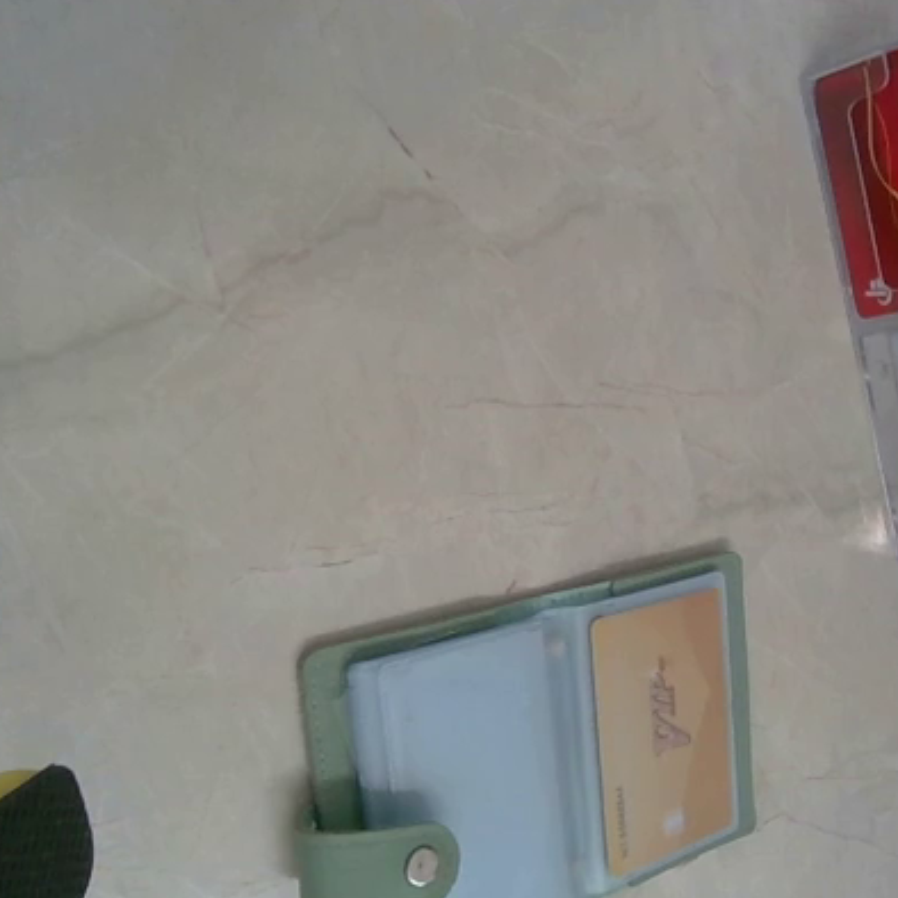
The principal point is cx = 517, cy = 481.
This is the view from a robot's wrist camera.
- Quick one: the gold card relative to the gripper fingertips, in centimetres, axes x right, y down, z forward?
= (4.7, 4.4, 20.1)
